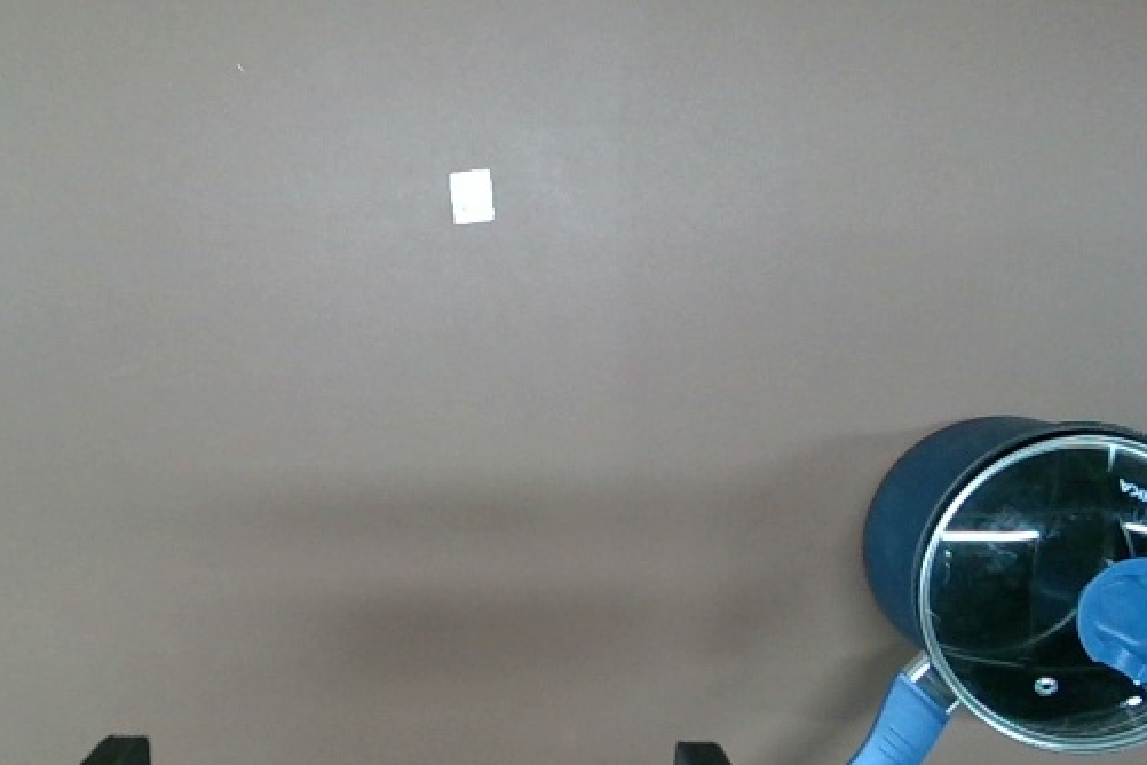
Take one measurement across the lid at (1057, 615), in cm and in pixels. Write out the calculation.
True span ≈ 16.3 cm
Endpoints: (1057, 436), (1057, 747)
Span in pixels = 747 - 436 = 311 px
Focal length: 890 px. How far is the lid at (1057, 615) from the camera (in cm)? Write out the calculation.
Depth = focal length * true span / span in pixels = 890 * 16.3 / 311 = 46.6 cm
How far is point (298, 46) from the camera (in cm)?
52.8
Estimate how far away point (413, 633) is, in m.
0.567
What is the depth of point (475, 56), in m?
0.526
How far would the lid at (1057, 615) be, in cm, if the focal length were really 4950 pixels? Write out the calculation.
Depth = focal length * true span / span in pixels = 4950 * 16.3 / 311 = 259.4 cm
